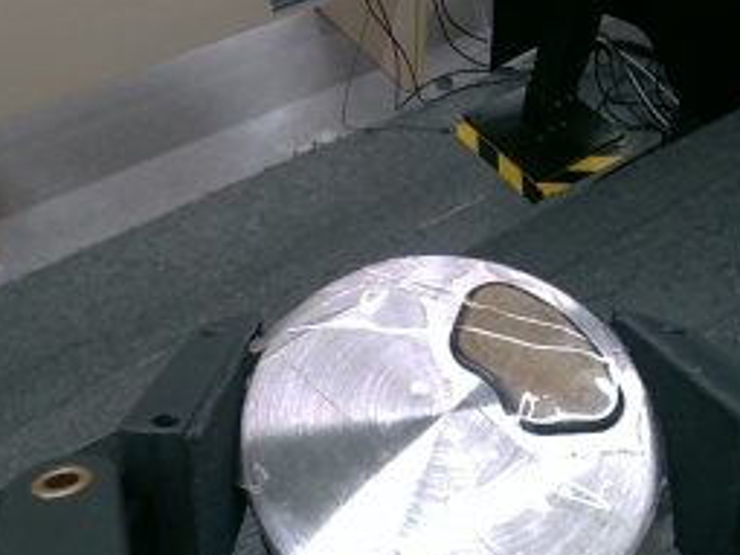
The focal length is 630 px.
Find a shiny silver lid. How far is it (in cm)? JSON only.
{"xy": [451, 443], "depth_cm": 8.1}
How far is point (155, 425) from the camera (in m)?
0.074
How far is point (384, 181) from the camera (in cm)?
164.6
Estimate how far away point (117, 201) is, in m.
1.696
